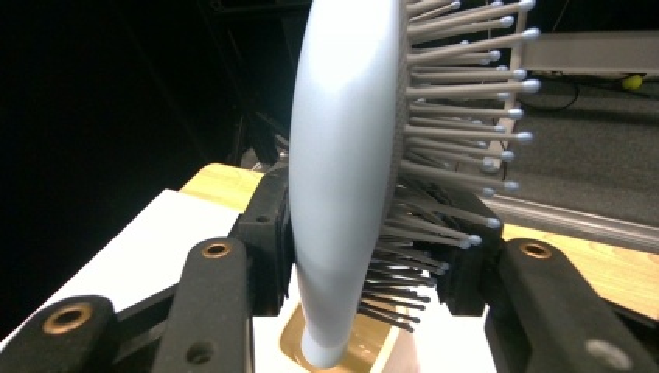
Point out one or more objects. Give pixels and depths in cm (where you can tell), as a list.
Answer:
- hairbrush (342, 156): 6.0 cm
- bristles (459, 100)

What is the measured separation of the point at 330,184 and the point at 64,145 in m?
1.23

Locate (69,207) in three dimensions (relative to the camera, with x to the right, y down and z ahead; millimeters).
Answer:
(-806, 66, 1041)

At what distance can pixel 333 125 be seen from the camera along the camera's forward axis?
59 millimetres

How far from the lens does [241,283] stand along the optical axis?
6.2 centimetres

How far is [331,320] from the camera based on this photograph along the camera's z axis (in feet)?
0.30

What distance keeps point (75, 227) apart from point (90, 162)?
0.699ft

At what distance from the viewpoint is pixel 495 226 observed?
0.07m

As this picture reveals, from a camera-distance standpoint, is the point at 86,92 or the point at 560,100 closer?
the point at 86,92

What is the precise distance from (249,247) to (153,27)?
1.39 m

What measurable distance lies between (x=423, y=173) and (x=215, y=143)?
159.6cm

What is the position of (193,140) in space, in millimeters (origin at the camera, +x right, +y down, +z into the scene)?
(-582, -196, 1452)

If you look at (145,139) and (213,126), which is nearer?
(145,139)

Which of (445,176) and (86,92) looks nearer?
(445,176)

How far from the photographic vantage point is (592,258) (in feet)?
1.14

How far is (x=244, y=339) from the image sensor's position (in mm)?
50

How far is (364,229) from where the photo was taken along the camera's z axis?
0.222ft

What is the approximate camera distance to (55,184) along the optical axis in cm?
99.5
